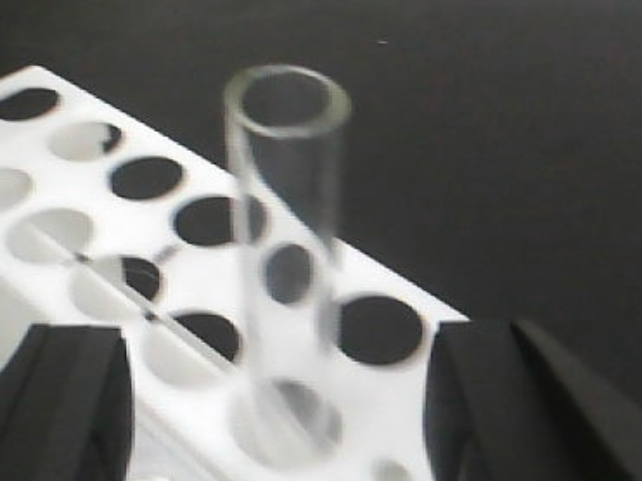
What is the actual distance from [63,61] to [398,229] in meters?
0.23

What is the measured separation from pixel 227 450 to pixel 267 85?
3.58 inches

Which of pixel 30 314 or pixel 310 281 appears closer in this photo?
pixel 310 281

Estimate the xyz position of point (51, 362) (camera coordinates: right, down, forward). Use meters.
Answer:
(-0.032, 0.015, 0.103)

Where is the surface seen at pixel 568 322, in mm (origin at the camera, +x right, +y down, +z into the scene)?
(97, 32, 348)

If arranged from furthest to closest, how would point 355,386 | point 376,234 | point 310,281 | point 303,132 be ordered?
1. point 376,234
2. point 355,386
3. point 310,281
4. point 303,132

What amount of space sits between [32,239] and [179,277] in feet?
0.15

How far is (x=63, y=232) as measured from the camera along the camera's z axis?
0.24 m

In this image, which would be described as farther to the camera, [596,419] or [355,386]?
[355,386]

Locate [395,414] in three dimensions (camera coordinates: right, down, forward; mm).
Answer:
(16, 39, 197)

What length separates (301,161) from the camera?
0.13 metres

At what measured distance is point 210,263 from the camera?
0.23 metres

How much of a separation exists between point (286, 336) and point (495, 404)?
63mm

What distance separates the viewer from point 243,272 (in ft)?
0.48

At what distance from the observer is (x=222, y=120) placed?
44.0cm

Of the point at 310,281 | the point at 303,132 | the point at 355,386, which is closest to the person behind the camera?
the point at 303,132

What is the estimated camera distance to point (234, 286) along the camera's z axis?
222 millimetres

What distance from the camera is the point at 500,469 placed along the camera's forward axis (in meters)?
0.09

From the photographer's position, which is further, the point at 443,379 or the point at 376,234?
the point at 376,234

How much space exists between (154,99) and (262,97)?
0.34 m

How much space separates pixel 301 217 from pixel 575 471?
60 millimetres

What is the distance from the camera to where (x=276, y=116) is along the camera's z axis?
13.3cm

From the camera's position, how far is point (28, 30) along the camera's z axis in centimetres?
50.4
